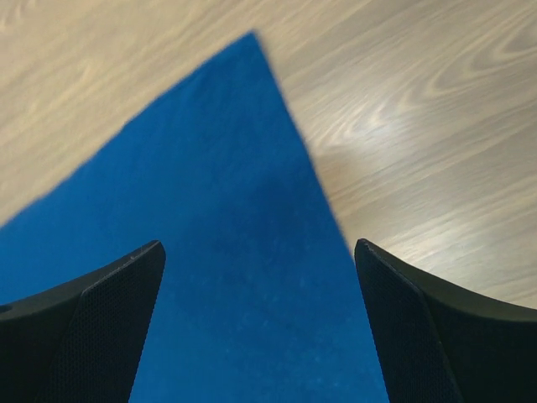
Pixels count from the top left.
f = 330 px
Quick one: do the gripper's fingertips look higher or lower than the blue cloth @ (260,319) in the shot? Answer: higher
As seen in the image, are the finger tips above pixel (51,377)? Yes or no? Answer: yes
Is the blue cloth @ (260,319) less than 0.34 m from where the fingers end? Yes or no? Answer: yes
